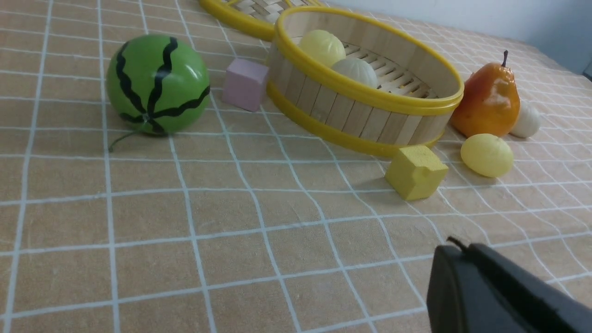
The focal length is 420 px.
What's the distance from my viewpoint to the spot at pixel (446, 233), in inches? 13.7 in
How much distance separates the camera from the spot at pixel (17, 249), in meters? 0.225 m
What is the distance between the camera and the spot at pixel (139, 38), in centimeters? 29.6 cm
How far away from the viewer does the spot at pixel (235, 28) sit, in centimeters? 54.8 cm
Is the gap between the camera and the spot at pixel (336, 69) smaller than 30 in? yes
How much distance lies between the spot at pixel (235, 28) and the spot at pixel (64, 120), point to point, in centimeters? 29.2 cm
